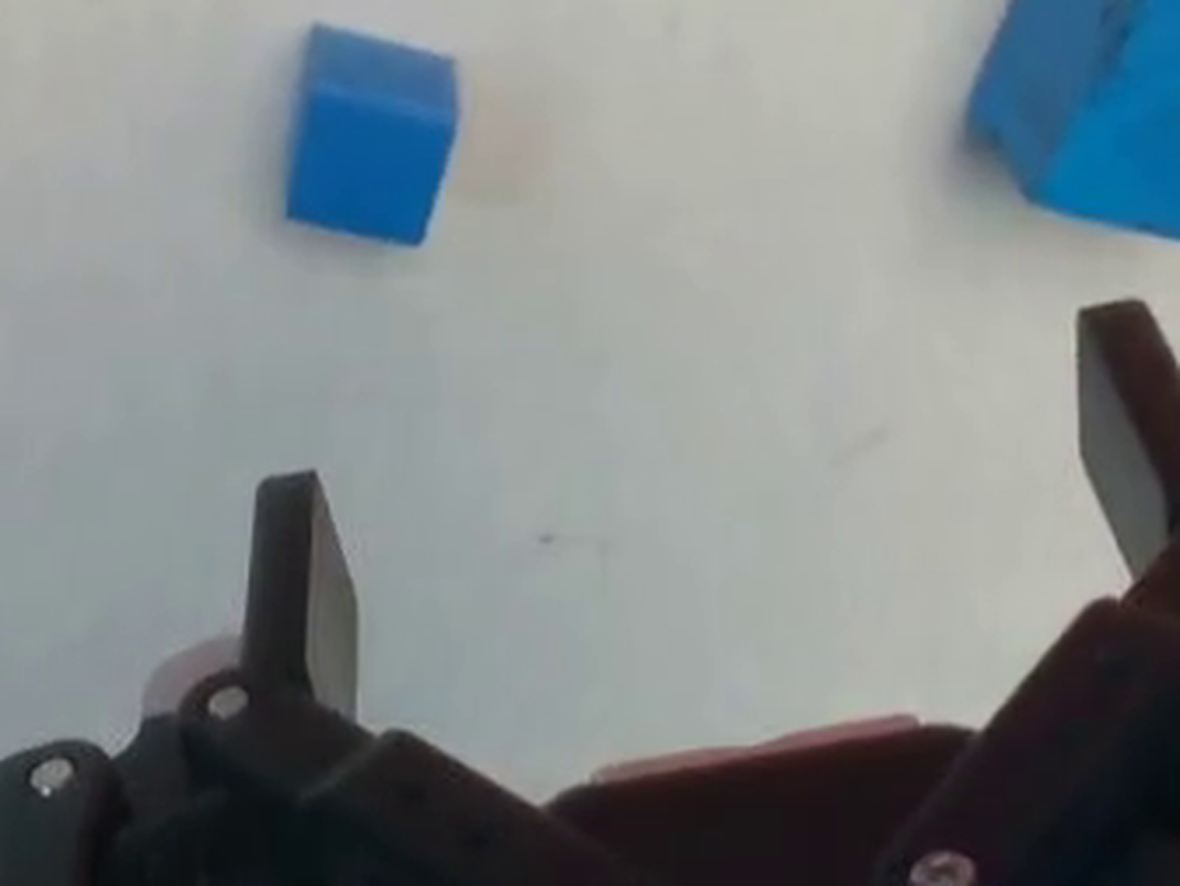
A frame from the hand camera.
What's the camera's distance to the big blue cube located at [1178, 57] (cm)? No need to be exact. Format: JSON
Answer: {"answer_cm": 38}
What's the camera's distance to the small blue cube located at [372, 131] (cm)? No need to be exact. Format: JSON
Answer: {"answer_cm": 41}
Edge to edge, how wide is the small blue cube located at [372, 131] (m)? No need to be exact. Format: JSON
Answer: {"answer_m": 0.03}
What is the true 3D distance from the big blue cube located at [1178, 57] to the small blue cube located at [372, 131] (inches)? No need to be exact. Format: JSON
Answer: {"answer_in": 6}
